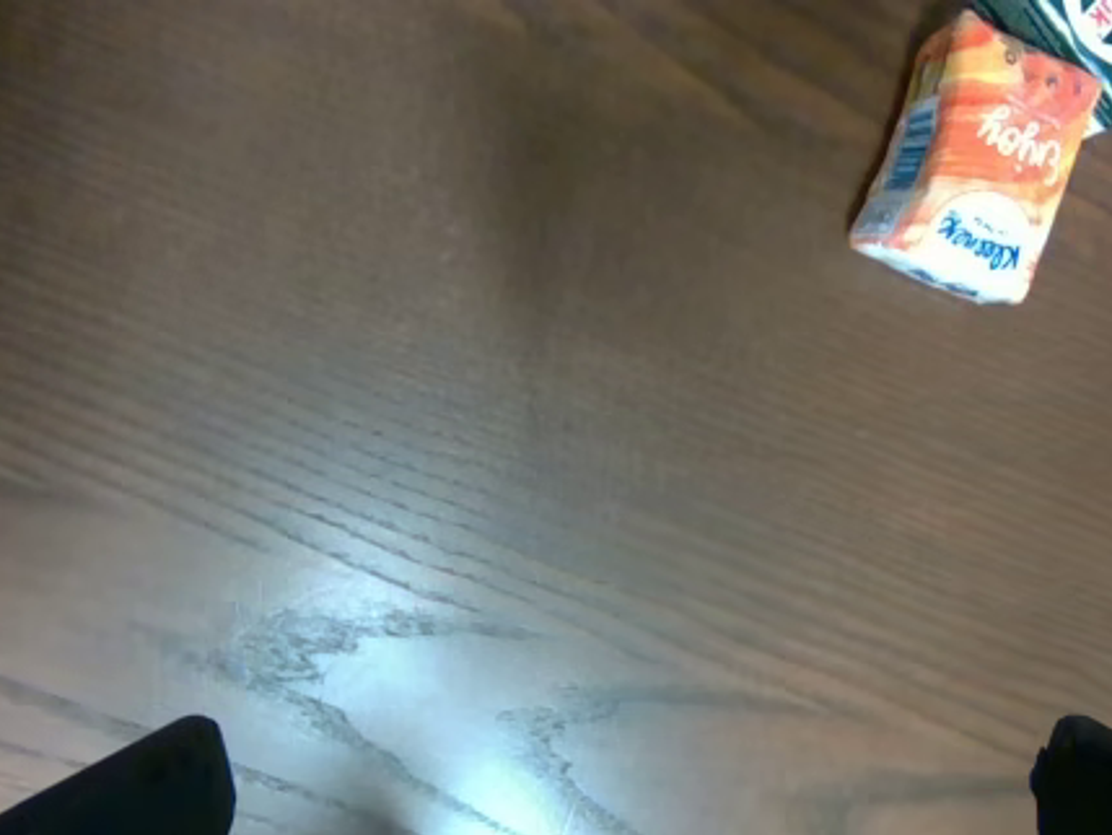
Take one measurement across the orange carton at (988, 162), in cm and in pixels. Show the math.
Actual size ≈ 5.3 cm
Edges: (896, 127), (1061, 190)
Size in the image = sqrt((1061 - 896)^2 + (190 - 127)^2) = 177 px
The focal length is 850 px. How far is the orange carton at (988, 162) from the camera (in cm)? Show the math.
Depth = focal length * actual size / size in the image = 850 * 5.3 / 177 = 25.5 cm
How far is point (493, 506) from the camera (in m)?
0.275
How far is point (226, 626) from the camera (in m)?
0.268
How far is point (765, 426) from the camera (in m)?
0.286
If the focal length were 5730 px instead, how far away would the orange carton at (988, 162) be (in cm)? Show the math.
Depth = focal length * actual size / size in the image = 5730 * 5.3 / 177 = 171.6 cm
